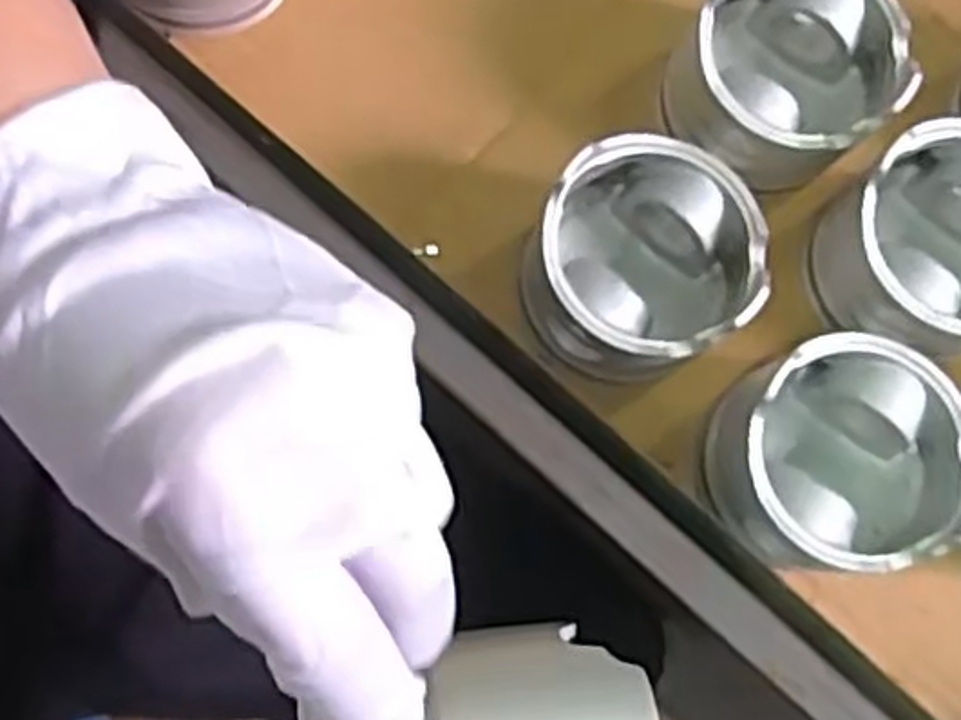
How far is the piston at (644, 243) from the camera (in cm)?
49.1
